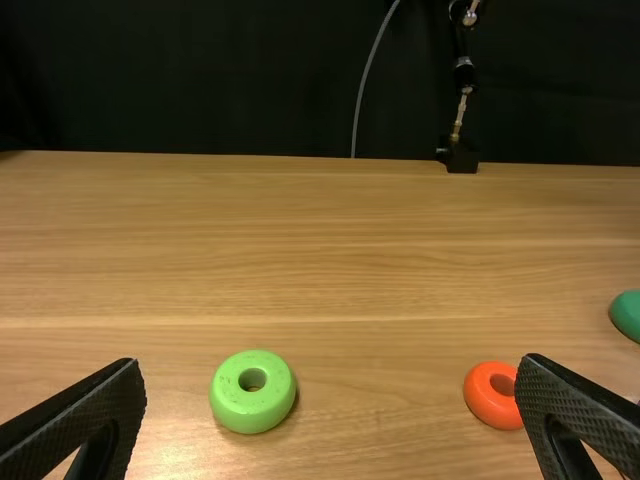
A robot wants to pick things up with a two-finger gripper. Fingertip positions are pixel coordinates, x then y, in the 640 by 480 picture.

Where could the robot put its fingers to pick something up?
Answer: [[191, 404], [310, 389]]

